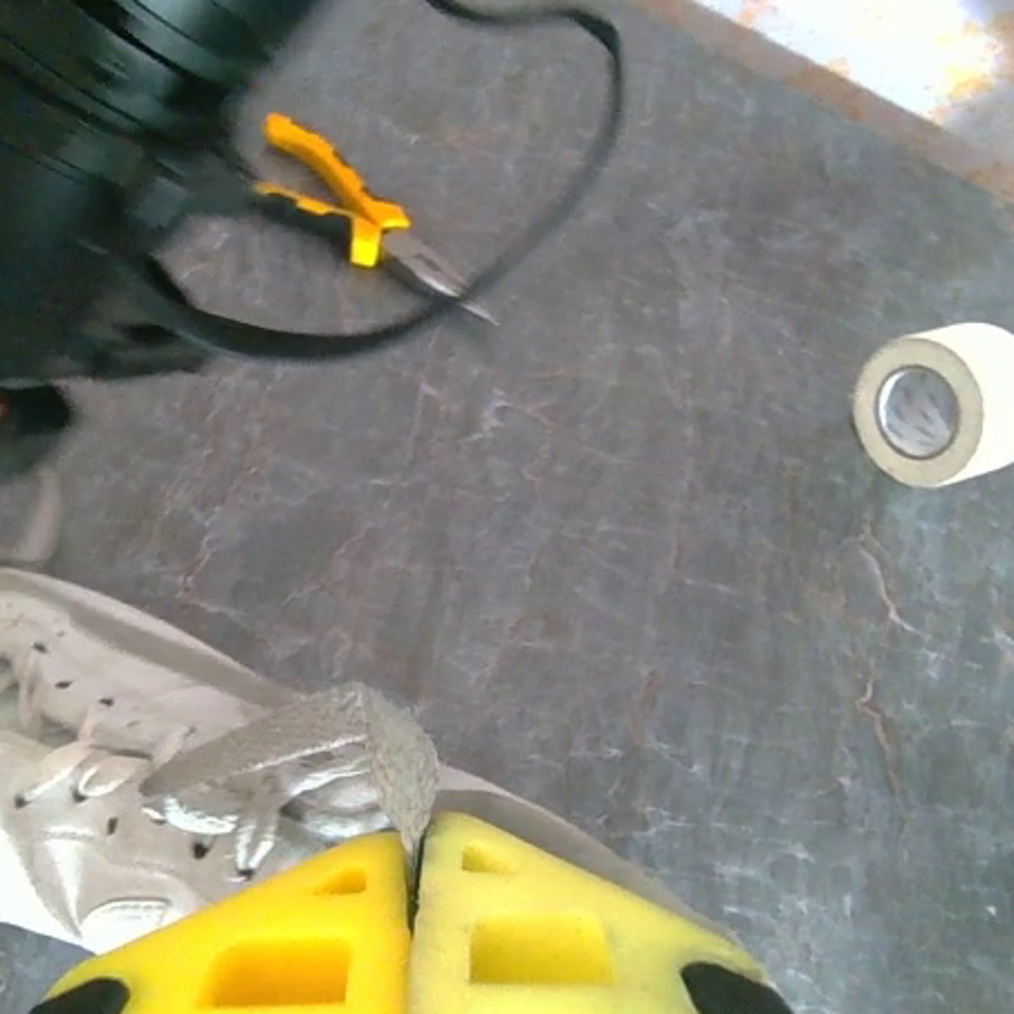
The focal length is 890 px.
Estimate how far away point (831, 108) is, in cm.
55.6
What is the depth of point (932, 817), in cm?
33.0
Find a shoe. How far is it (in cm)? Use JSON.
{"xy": [77, 775], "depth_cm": 20.5}
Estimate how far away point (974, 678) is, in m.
0.364
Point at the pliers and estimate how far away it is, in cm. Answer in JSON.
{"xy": [366, 225], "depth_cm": 40.6}
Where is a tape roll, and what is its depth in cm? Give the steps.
Location: (950, 402)
Edge pixels: (929, 333), (973, 477)
Apparent size = sqrt((973 - 929)**2 + (477 - 333)**2) = 151 px
Physical size ~ 6.4 cm
Depth = focal length * physical size / apparent size = 890 * 6.4 / 151 = 37.7 cm
